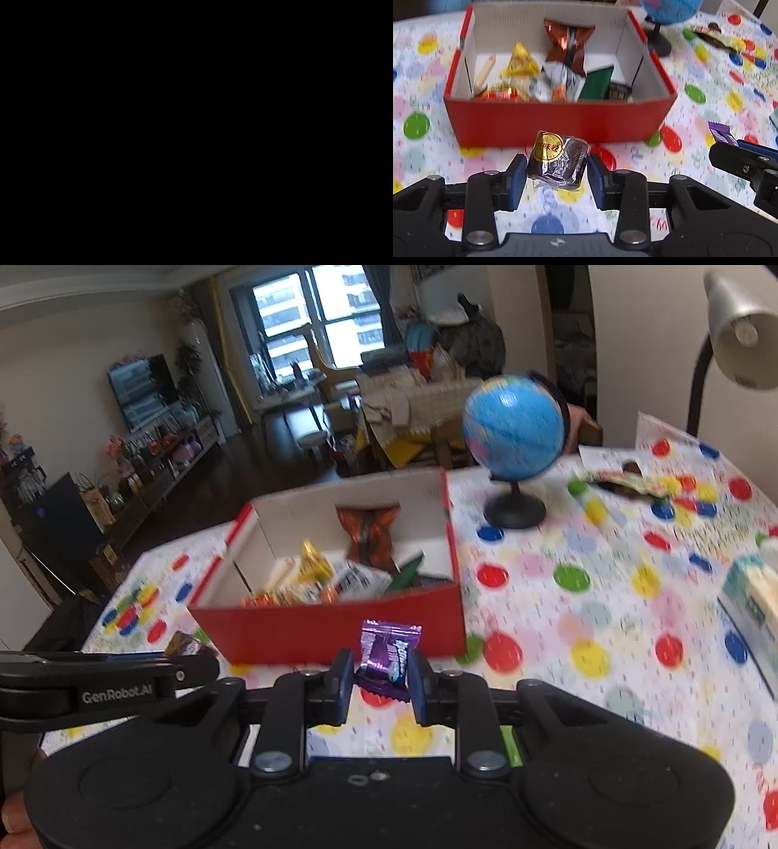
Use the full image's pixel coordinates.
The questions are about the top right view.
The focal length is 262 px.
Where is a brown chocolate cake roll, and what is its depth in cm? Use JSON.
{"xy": [558, 160], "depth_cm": 14.4}
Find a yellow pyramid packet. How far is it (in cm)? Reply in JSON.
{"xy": [521, 62], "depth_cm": 43.1}
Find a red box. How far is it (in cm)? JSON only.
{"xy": [559, 122], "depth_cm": 31.1}
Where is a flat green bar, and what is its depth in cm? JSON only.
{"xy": [596, 83], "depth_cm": 42.3}
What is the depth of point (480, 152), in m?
0.346
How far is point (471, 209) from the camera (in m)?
0.073
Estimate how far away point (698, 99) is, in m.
0.461
